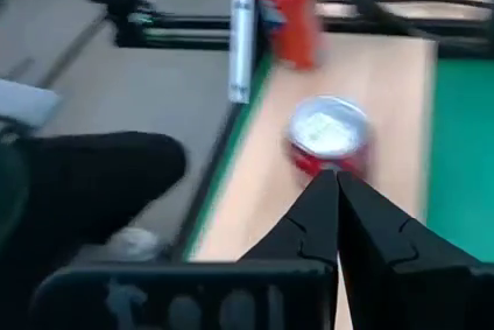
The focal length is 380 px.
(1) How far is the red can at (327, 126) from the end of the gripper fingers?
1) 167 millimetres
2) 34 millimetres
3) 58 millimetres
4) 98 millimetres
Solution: 1) 167 millimetres
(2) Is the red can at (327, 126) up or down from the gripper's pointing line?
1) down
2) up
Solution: 1) down
